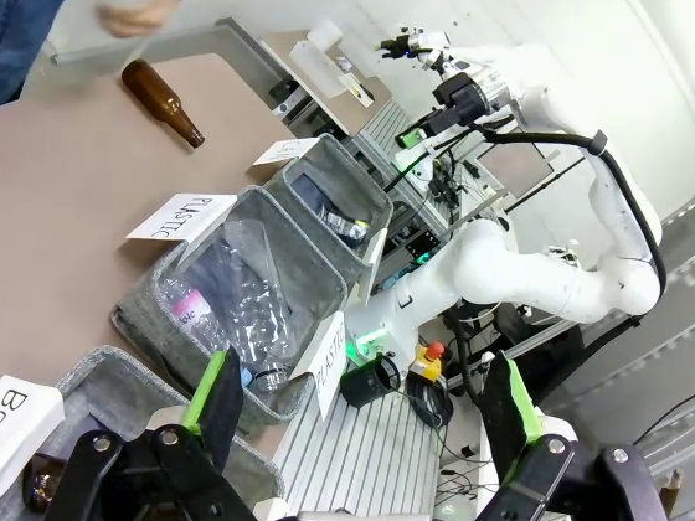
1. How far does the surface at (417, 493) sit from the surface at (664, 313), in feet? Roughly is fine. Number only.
9
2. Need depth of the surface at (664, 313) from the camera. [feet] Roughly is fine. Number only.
9
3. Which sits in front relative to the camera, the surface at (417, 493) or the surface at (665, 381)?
surface at (417, 493)
